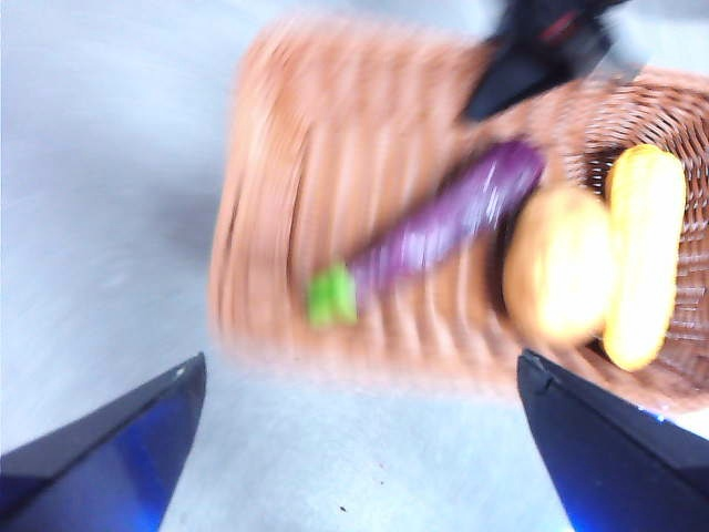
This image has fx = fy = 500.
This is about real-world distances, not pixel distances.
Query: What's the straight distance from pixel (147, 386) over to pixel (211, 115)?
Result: about 41.0 cm
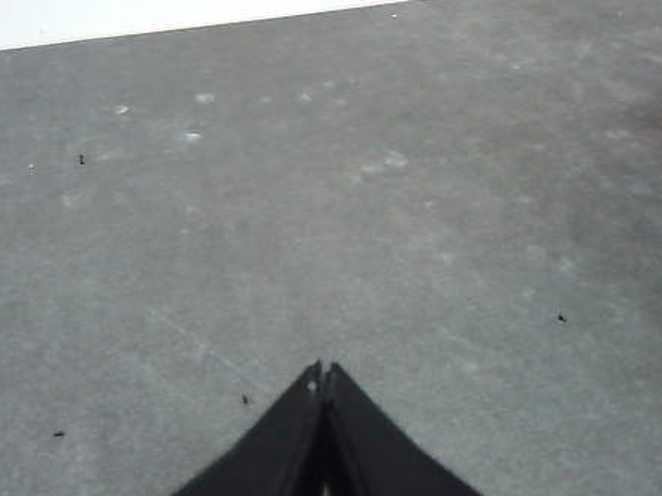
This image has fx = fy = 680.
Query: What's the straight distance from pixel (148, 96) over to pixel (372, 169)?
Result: about 22.7 cm
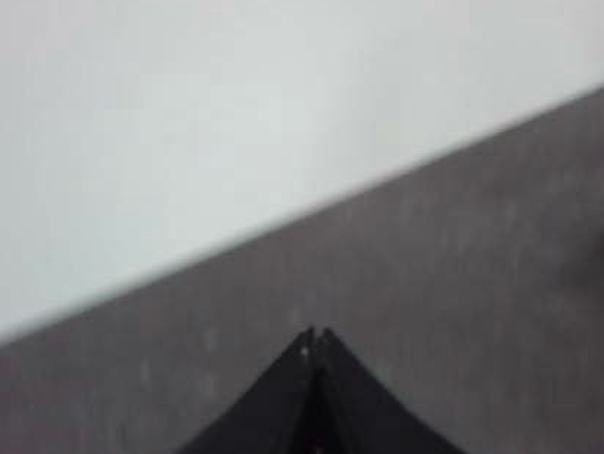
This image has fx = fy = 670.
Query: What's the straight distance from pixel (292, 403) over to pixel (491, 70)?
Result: about 88.0 cm
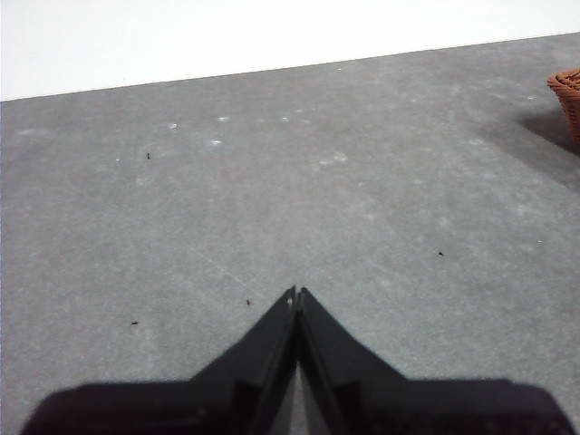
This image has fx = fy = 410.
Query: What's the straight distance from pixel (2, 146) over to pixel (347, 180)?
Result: about 42.7 cm
